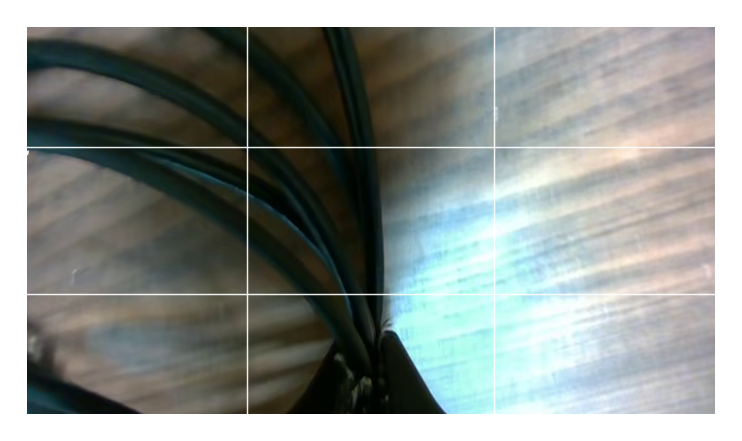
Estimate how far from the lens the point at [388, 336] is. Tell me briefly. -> Somewhere near 85 mm.
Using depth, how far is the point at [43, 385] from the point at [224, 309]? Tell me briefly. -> That's roughly 62 mm.
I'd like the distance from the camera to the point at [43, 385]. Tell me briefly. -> That's 105 mm.
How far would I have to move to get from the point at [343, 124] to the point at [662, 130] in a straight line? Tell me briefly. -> I get 71 mm.
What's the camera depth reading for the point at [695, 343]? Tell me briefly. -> It's 107 mm away.
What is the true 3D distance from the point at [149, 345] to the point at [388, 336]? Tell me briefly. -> It's about 70 mm.
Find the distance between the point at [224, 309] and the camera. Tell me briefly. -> Around 97 mm.
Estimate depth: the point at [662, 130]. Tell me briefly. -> That's 78 mm.
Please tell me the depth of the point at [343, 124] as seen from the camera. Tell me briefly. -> Somewhere near 76 mm.
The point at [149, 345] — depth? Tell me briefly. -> Close to 102 mm.
